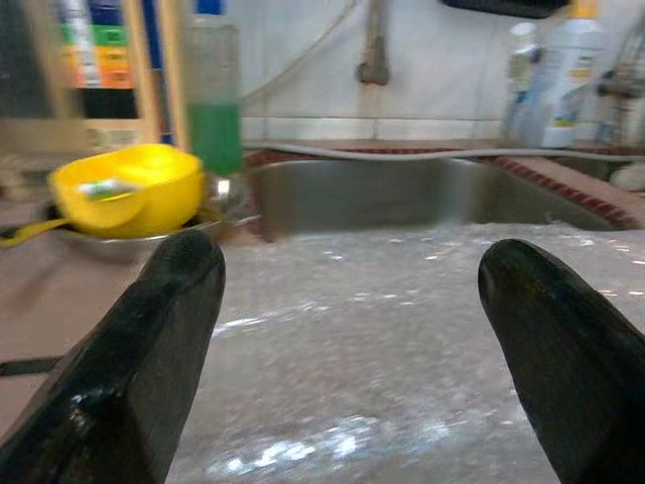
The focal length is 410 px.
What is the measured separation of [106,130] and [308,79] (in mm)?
319

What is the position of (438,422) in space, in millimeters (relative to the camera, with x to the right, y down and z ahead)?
(51, 80, 177)

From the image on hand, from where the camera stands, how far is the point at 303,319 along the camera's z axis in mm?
228

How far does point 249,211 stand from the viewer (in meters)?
0.399

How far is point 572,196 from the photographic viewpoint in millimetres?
506

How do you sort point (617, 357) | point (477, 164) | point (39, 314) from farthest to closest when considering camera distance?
point (477, 164), point (39, 314), point (617, 357)

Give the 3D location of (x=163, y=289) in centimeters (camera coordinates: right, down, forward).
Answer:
(-2.8, 0.9, 7.2)

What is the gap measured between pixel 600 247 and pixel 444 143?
427 millimetres

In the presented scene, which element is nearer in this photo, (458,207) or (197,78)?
(197,78)

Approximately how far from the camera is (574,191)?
20.10 inches

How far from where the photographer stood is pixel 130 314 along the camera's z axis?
0.066 m

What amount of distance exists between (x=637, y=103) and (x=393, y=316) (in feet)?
2.506

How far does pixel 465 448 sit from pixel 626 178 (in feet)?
2.546

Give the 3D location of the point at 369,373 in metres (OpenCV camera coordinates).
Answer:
(0.022, 0.065, 0.196)

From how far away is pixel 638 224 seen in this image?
0.419m

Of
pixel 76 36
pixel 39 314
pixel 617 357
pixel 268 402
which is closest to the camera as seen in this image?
pixel 617 357

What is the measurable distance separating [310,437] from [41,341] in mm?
167

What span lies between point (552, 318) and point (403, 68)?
666mm

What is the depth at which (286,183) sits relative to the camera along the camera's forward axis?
59.8 centimetres

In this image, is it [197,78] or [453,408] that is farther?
[197,78]

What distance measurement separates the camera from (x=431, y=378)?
0.638 ft

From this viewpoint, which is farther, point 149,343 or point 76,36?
point 76,36

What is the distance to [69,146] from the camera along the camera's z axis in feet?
1.366
